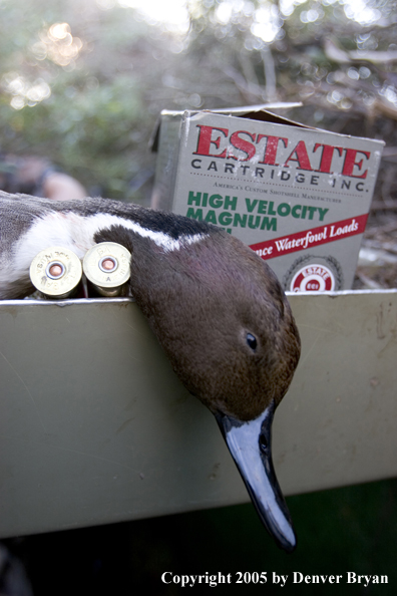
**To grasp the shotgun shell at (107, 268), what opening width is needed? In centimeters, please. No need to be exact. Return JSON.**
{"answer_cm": 2}

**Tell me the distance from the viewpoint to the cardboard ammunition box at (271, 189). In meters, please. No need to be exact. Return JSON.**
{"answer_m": 0.32}

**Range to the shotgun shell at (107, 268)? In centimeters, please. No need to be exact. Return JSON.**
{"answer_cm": 27}

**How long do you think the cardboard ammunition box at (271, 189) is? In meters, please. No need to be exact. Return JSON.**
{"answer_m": 0.12}

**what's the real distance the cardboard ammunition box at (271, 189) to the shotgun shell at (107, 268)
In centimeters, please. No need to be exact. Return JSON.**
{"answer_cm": 10}

